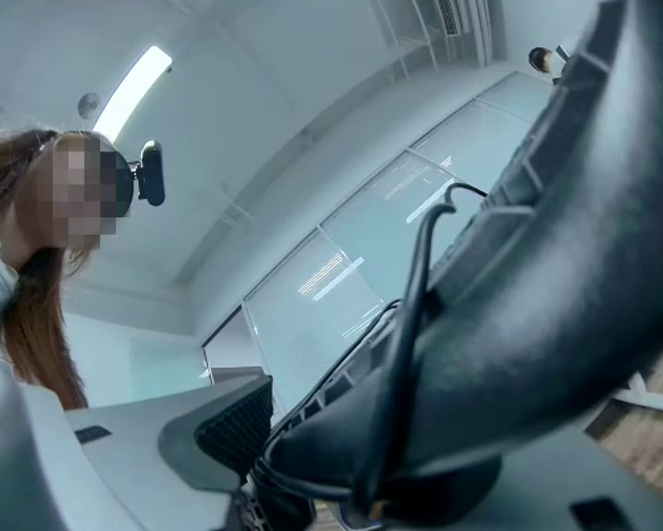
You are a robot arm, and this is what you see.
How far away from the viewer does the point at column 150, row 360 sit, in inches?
Somewhere near 28.4 in.
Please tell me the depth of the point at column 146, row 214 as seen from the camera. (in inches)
Estimated at 34.6 in.
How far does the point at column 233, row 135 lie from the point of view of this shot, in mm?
Somewhere near 974 mm.
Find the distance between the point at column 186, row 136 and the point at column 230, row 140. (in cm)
approx 24.6 cm
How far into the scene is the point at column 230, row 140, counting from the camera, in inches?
The depth is 38.6 in.
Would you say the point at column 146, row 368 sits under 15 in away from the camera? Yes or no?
no
